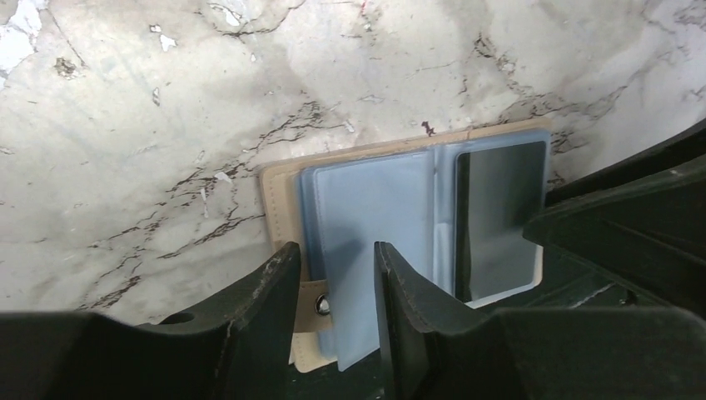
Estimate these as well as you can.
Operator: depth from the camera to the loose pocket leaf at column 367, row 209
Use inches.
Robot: 6.3 in
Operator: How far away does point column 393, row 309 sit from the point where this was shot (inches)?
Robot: 3.2 in
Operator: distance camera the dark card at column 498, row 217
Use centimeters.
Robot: 18.9 cm
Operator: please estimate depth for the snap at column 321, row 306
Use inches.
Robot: 6.4 in
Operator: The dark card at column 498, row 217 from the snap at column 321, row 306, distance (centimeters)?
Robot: 10.2 cm
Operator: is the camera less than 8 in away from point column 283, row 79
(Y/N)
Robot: Y
